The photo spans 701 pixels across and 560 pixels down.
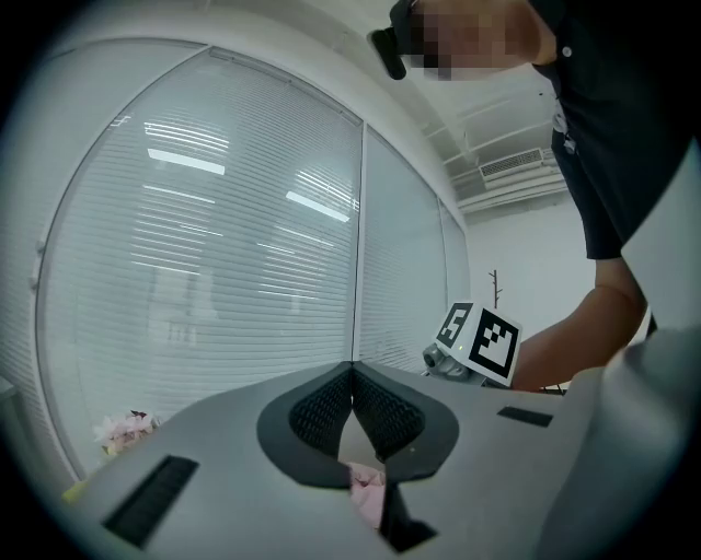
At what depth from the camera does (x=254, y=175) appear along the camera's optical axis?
17.59 inches

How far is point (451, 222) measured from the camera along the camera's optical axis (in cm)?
176.7

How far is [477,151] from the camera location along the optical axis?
1731 millimetres

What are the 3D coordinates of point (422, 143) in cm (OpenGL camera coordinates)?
(86.3, 166.8, -158.1)

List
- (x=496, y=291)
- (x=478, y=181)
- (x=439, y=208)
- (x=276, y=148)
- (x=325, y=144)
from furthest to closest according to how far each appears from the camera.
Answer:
(x=478, y=181), (x=496, y=291), (x=439, y=208), (x=325, y=144), (x=276, y=148)

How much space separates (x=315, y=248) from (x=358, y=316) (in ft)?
1.033

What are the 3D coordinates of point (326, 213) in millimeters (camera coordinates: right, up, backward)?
(-95, 263, -620)

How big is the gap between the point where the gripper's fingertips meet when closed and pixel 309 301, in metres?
0.458

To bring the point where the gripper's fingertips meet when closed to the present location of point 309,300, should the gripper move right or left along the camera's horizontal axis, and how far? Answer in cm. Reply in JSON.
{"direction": "left", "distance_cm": 14.8}

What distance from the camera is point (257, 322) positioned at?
1.416 ft

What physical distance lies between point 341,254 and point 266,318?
0.360 meters

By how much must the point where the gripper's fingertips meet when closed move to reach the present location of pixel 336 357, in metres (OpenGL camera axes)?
(-0.062, -0.235, -0.476)

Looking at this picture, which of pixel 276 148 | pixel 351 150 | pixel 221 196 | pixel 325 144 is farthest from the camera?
pixel 351 150

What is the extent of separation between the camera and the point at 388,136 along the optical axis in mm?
1036

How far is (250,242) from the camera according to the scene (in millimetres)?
436

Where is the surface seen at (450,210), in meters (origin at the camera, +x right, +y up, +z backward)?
(1.241, 0.876, -1.795)

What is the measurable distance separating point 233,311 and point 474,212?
3.295 m

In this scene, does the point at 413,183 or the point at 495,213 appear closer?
the point at 413,183

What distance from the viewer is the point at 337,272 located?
2.064ft

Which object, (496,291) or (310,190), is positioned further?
(496,291)

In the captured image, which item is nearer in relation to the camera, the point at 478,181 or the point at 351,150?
the point at 351,150

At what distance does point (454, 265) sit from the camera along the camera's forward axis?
1585 mm

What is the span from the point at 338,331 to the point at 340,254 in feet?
0.985

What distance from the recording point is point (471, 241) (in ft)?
7.341

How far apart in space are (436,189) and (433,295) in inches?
47.49

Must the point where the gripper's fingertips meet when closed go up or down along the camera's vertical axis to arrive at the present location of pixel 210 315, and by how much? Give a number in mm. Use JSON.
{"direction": "down", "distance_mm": 39}

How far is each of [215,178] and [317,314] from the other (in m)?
0.549
